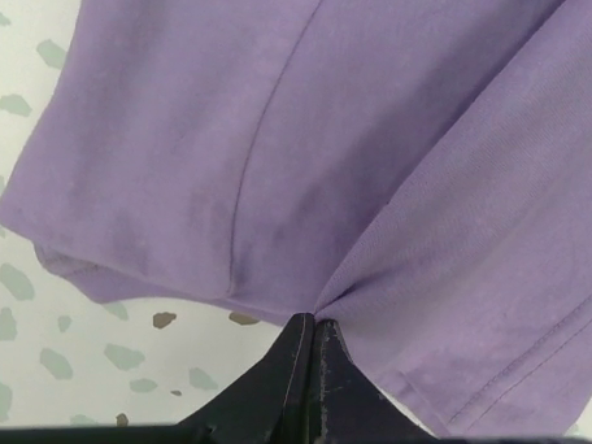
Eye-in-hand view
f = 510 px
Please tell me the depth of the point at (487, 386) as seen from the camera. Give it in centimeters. 20.0 centimeters
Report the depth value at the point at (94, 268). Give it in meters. 0.211 meters
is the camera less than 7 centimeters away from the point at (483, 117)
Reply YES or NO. NO
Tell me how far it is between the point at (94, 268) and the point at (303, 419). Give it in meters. 0.157 meters
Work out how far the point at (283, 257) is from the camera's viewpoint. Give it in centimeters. 20.0 centimeters
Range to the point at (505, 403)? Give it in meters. 0.202 meters
